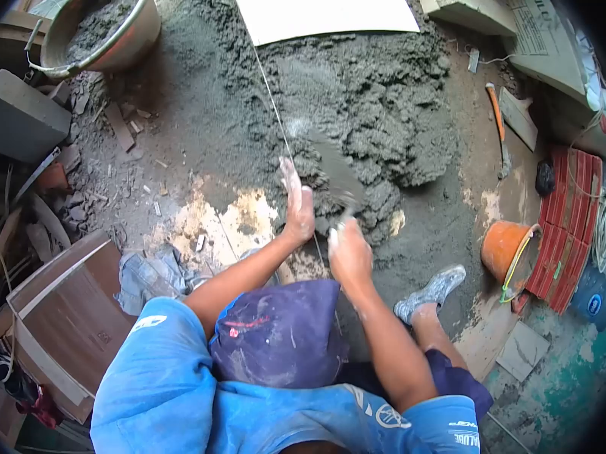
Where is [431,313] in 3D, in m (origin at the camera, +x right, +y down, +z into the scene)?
(0.378, 0.249, 0.572)

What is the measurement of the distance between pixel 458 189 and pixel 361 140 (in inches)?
15.96

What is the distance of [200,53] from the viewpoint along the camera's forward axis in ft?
1.215

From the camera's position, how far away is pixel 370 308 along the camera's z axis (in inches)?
14.07

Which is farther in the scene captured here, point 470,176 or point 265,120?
point 470,176

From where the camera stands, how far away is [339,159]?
1.372 ft

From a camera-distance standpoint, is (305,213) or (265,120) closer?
(305,213)

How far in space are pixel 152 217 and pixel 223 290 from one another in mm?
298

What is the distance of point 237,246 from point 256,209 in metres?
0.105

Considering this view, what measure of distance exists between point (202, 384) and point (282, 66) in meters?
0.506

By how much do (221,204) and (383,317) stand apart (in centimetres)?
40.8

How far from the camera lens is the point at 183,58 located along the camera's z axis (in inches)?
14.50

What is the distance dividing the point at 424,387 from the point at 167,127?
0.702 metres

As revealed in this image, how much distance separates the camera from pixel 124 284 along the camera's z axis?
1.378ft

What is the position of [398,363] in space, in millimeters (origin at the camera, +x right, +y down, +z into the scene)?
(151, 207, 291)

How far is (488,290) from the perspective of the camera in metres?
0.818

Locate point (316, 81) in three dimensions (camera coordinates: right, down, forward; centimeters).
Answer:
(3.0, -28.4, 39.0)

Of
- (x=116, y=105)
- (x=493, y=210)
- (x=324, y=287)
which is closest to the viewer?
(x=324, y=287)

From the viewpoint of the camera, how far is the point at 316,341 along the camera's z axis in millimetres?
189

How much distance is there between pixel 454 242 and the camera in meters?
0.652

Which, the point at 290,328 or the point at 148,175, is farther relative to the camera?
the point at 148,175

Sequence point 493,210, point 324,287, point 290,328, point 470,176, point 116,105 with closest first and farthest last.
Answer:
point 290,328 → point 324,287 → point 116,105 → point 470,176 → point 493,210

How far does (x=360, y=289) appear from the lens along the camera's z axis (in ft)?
1.220
